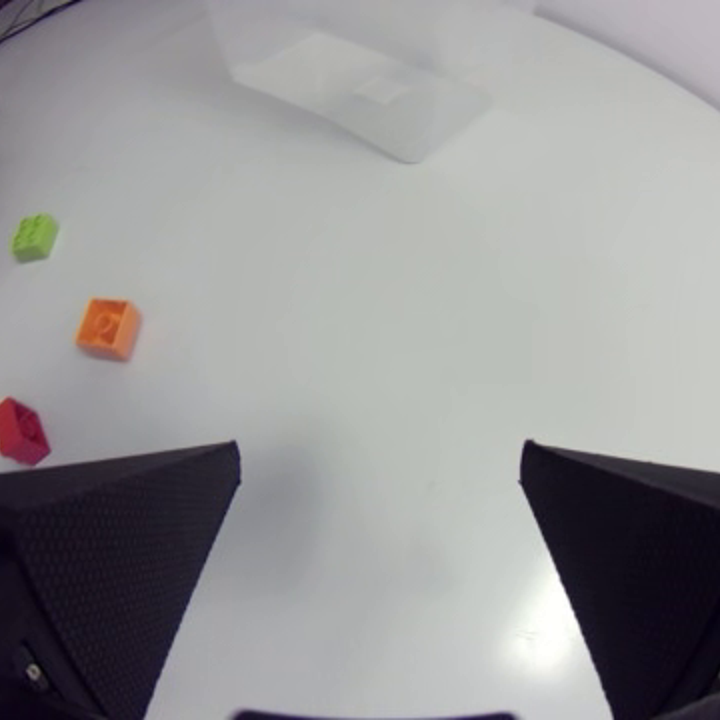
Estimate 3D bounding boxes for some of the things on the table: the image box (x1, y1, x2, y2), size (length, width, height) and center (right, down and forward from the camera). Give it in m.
1. orange toy brick: [76, 298, 140, 360]; [0.037, 0.034, 0.021]; [-0.156, -0.016, 0.254] m

